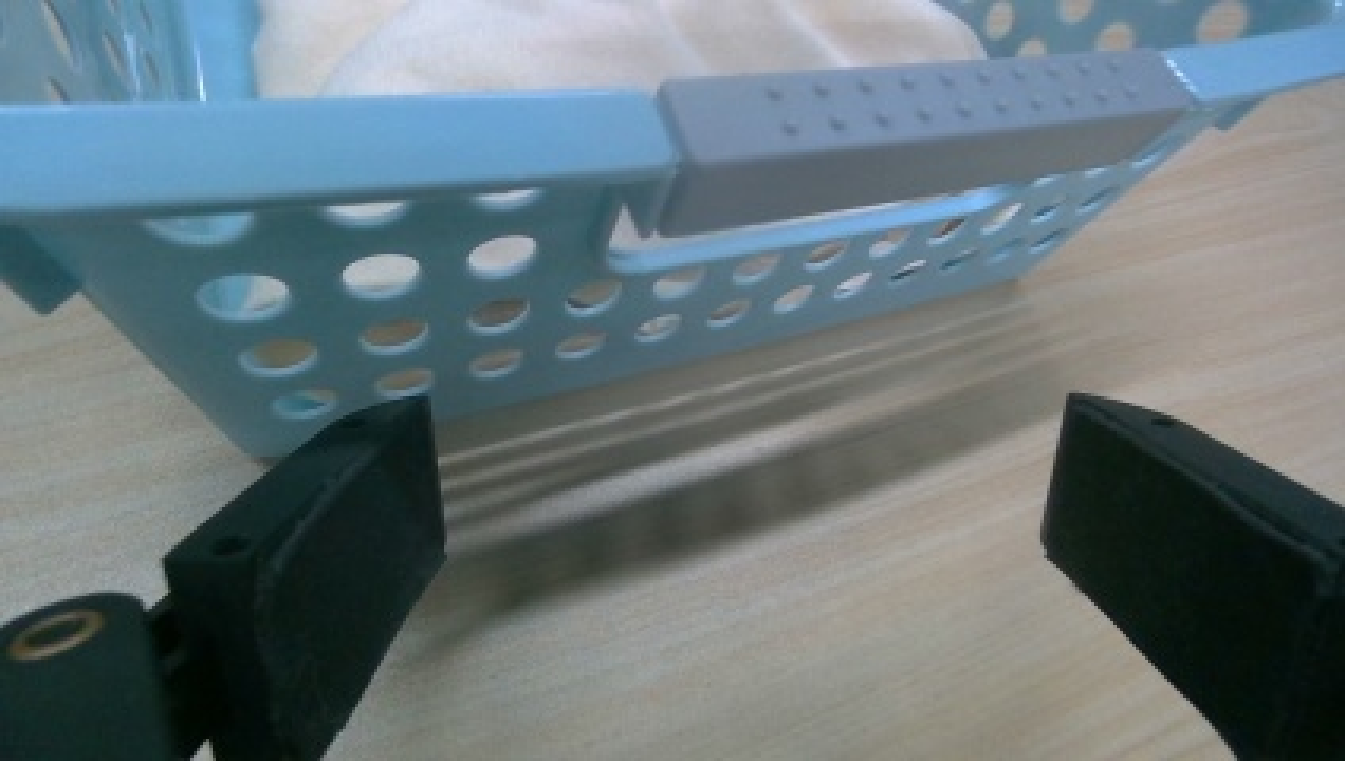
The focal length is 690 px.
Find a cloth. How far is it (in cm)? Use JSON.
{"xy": [521, 39], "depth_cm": 13.7}
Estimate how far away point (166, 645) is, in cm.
5.8
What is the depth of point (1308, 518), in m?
0.063
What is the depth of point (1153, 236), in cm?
21.8
